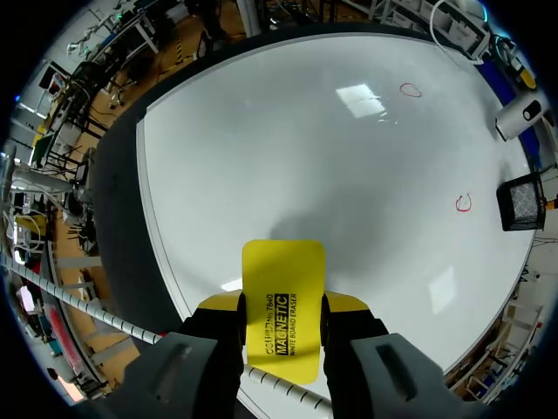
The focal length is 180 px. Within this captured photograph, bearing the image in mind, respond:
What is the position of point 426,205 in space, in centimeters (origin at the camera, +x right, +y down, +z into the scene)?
(14.9, -0.8, 14.9)

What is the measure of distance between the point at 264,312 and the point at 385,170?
16.1 centimetres

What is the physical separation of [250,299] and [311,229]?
0.08 m

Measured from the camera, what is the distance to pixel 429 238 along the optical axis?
0.477 feet

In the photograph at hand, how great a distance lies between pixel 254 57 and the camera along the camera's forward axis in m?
0.19

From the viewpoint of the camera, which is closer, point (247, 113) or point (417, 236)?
point (417, 236)

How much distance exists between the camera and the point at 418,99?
0.531ft

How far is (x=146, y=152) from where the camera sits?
18.3 cm

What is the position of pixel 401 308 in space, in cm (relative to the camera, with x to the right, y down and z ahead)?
(12.0, 9.7, 14.0)

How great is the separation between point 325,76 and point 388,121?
9.3 centimetres

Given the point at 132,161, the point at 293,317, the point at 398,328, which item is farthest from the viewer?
the point at 132,161

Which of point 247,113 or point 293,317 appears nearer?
point 293,317

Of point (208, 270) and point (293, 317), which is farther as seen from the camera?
point (208, 270)

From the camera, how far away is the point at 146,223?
173mm

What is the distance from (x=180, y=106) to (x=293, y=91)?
15.0 cm

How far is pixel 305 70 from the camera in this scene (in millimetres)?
177

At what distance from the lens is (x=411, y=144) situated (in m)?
0.16

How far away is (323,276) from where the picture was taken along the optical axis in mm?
96

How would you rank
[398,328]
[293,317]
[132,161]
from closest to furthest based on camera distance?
[293,317], [398,328], [132,161]

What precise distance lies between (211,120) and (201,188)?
0.08 metres

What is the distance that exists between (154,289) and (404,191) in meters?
0.29

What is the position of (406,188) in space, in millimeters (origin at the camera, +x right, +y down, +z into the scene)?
(123, -25, 153)

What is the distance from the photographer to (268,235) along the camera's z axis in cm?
16.0
